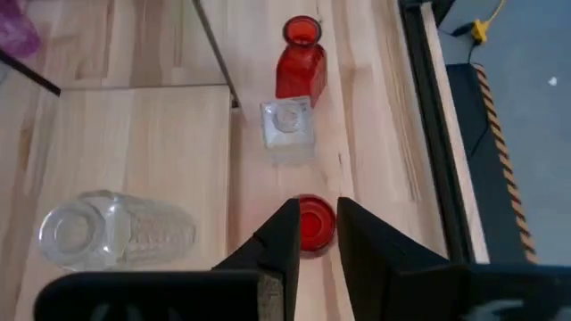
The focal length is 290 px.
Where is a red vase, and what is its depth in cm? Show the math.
Position in the image: (302, 63)
Edges: (279, 60), (326, 62)
Size in the image = sqrt((326 - 279)^2 + (62 - 60)^2) = 47 px
Real size: about 5.3 cm
Depth = focal length * real size / size in the image = 290 * 5.3 / 47 = 32.7 cm
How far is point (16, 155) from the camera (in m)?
0.360
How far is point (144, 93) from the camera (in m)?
0.330
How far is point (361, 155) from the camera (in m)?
0.354
